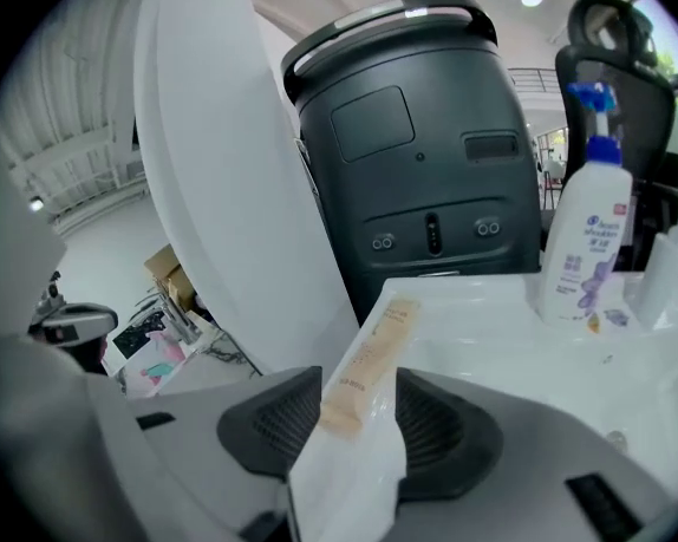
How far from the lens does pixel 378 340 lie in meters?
0.221

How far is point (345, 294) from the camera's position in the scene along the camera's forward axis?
1.464 feet

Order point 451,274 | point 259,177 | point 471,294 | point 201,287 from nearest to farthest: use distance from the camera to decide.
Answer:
point 471,294 < point 259,177 < point 201,287 < point 451,274

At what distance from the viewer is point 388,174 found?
33.4 centimetres

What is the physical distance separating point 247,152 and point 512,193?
0.489m

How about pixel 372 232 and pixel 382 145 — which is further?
pixel 372 232

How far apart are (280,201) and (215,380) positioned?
39.0 cm

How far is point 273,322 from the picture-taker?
0.286 m

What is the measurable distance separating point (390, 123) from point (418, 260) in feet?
0.974

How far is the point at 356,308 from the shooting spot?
52.3cm

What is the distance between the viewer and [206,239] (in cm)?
20.7

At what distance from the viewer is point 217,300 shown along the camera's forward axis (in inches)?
11.03

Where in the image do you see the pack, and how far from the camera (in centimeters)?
(377,345), 21.5 centimeters

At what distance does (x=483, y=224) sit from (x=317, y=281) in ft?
1.213

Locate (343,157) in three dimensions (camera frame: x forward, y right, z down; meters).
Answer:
(0.358, 0.005, -0.249)

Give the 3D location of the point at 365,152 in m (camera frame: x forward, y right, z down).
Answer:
(0.332, 0.051, -0.246)

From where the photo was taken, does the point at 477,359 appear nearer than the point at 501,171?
Yes

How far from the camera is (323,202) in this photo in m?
0.440
